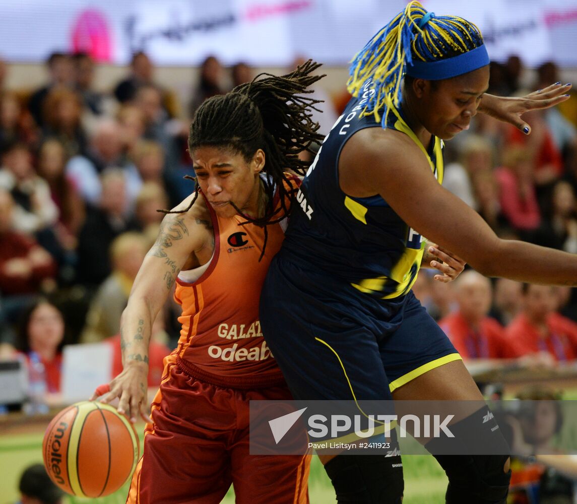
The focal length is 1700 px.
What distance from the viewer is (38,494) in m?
8.49

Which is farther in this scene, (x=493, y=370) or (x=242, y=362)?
(x=493, y=370)

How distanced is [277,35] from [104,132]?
4.86m

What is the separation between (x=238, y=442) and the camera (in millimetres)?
6273

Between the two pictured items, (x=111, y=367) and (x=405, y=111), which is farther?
(x=111, y=367)

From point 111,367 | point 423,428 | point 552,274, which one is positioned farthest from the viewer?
point 111,367

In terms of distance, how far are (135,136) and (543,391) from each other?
6.16 meters

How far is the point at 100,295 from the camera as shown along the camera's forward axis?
12.4 meters

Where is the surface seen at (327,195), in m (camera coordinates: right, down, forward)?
(0.13, -0.19, 5.66)

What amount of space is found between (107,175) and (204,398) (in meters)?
7.99

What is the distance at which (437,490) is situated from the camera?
7.63m

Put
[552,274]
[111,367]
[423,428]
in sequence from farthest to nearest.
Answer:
1. [111,367]
2. [423,428]
3. [552,274]

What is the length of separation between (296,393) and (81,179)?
8656 millimetres

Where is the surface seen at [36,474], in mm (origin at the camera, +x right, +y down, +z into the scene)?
(-1272, 1121, 8586)

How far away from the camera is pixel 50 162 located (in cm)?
1395

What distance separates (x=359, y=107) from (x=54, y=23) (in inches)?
463

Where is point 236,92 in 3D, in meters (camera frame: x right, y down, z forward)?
(-0.19, -0.58, 6.20)

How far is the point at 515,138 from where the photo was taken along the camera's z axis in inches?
768

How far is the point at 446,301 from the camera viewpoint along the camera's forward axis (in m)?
14.0

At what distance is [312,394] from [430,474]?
276cm

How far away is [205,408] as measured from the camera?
6.19 metres

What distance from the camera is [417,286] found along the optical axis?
46.2 ft

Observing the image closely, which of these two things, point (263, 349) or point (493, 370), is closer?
point (263, 349)
